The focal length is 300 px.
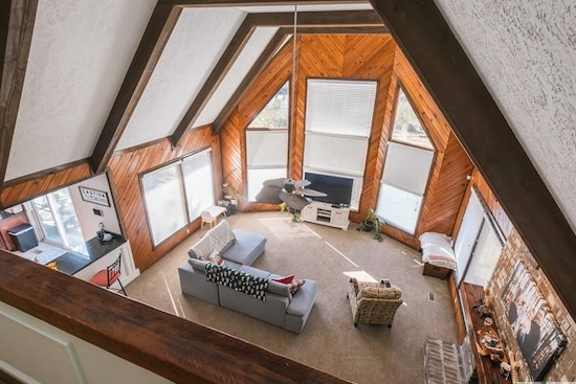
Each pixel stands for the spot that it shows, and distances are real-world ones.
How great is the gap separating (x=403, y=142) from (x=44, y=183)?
20.1 feet

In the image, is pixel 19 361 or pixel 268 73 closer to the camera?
pixel 19 361

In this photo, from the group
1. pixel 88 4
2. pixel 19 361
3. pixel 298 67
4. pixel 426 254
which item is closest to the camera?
pixel 19 361

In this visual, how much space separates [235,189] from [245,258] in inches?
109

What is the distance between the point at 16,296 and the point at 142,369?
48cm

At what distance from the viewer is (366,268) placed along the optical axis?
5.89 metres

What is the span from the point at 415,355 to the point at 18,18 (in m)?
5.46

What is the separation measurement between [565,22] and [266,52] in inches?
232

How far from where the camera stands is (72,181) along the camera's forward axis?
445cm

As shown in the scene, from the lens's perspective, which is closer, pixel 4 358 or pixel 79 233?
pixel 4 358

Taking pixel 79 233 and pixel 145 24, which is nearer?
pixel 145 24

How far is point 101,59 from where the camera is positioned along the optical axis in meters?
3.23

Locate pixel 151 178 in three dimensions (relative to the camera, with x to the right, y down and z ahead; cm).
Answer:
(-260, -25, 579)

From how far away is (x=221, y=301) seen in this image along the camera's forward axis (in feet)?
15.9

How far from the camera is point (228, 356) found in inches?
27.8

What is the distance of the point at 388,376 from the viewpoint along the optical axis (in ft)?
12.6

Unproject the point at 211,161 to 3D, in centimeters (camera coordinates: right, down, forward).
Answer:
(-189, -74, 746)

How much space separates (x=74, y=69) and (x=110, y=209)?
277 centimetres

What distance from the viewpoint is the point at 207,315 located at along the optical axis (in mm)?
4729

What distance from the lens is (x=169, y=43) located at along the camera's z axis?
3.74 metres

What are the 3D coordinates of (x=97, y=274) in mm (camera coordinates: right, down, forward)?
(-3007, 1313, 4749)

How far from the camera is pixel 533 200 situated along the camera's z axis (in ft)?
4.82

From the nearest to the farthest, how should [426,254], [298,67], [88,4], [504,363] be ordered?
[88,4] < [504,363] < [426,254] < [298,67]
